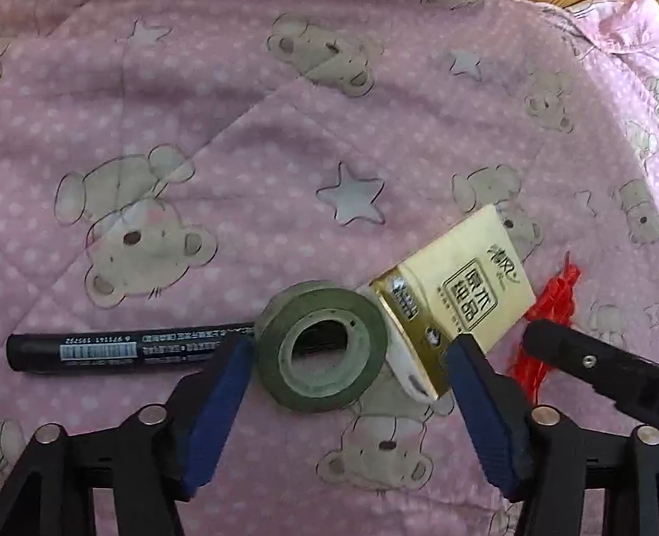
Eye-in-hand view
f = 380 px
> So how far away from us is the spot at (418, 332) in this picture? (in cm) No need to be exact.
13 cm.
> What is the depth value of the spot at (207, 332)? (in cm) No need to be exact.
13 cm.
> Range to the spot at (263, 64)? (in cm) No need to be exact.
15 cm.
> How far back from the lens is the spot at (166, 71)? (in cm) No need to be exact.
13 cm.
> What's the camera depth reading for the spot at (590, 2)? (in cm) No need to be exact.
24 cm.
